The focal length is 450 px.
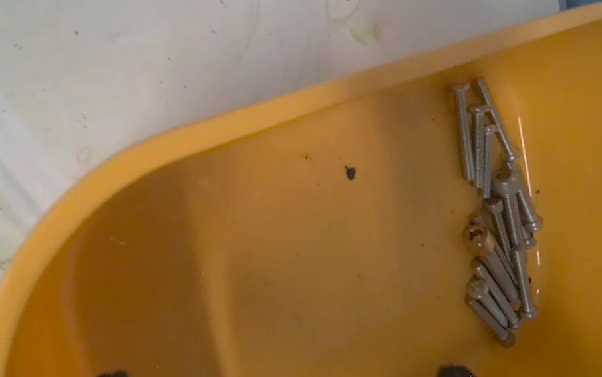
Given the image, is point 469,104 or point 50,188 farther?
point 469,104

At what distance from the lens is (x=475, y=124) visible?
0.219 metres

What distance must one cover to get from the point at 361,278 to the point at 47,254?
0.144 metres

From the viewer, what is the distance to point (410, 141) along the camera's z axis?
0.210m

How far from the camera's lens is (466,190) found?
0.759ft

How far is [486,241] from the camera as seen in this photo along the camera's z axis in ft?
0.762

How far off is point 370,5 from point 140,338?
0.155 meters

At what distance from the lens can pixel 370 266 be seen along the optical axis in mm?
207

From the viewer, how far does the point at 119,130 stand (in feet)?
0.482

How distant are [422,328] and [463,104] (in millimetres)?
101

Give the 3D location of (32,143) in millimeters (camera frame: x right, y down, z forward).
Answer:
(-84, -13, 134)

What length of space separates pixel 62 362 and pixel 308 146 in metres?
0.110

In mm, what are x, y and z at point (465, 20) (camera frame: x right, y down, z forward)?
(84, -80, 227)

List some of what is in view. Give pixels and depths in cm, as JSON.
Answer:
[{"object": "screws", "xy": [499, 216], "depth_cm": 23.2}, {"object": "storage box", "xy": [317, 306], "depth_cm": 19.5}]

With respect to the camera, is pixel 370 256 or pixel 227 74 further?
pixel 370 256

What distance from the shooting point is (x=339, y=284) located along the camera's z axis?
0.655 ft

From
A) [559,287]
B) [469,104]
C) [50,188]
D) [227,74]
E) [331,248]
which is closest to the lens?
[50,188]

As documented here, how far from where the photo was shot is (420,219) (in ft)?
0.716
